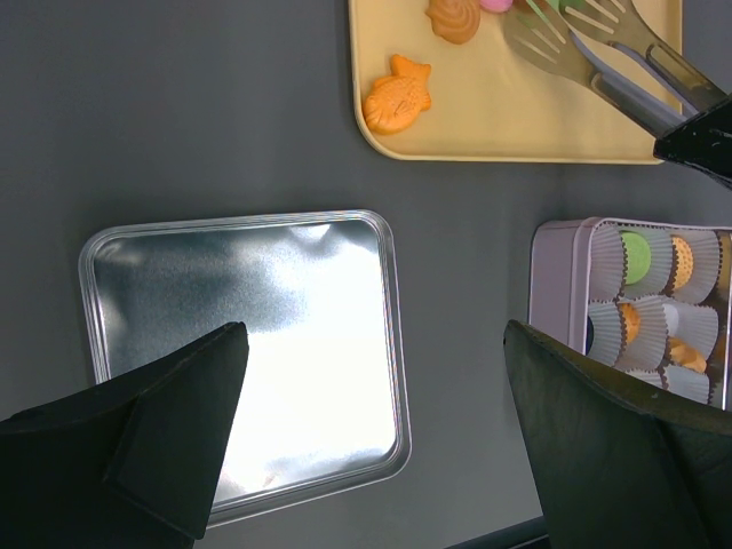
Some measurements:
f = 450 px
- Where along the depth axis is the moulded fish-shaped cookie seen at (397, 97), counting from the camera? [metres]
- About 0.29 m from the camera.
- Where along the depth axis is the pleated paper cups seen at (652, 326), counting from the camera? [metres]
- About 0.38 m from the camera.
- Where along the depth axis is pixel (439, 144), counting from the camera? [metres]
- About 0.32 m from the camera.
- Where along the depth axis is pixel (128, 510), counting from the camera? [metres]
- About 0.08 m from the camera.
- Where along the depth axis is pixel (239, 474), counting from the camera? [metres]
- About 0.28 m from the camera.
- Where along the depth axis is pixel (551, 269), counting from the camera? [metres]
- About 0.34 m from the camera.
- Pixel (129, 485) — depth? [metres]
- Pixel (129, 485) sits about 0.08 m away.
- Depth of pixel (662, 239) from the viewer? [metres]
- I'd say 0.37 m.
